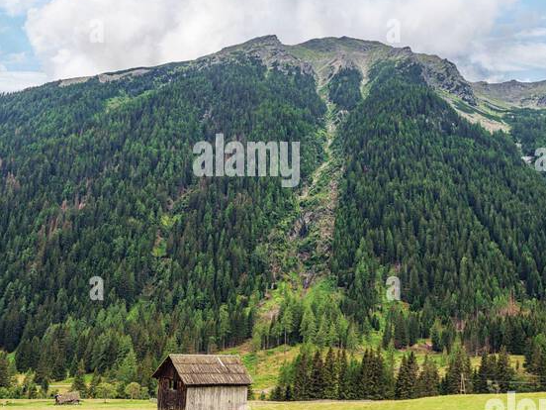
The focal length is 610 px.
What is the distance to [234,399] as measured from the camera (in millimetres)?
62838

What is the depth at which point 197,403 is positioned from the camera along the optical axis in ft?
195

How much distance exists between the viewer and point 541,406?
46409 millimetres

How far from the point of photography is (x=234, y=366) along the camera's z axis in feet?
213

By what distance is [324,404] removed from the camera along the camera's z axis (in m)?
72.3

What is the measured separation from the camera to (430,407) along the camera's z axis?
56110mm

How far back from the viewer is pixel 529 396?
5675 centimetres

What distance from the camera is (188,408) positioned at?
58705 millimetres
